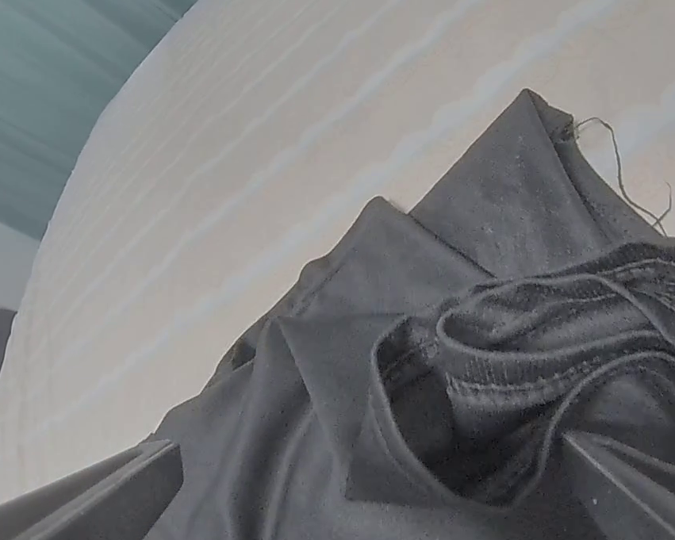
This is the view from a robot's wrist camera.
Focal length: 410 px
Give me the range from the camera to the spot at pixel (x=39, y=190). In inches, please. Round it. I'd estimate 75 inches.
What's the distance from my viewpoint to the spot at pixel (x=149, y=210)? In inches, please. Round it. 17 inches or so.
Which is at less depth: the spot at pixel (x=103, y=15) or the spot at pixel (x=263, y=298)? The closer one is the spot at pixel (x=263, y=298).
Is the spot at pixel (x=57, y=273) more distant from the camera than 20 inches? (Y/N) Y
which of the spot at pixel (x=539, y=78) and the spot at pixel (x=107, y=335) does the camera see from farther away The spot at pixel (x=107, y=335) is farther.
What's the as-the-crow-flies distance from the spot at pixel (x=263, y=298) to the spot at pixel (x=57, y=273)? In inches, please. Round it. That's roughly 25 inches.
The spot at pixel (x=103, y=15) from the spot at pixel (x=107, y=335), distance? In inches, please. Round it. About 59 inches.
